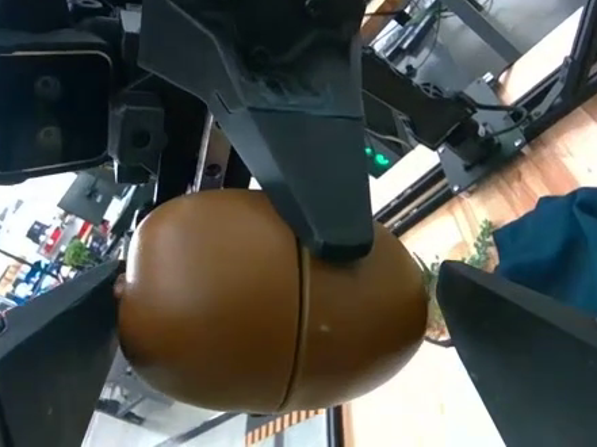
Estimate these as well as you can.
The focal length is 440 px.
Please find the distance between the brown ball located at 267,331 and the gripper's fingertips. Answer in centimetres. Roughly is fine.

Around 3 cm to the brown ball located at 267,331.

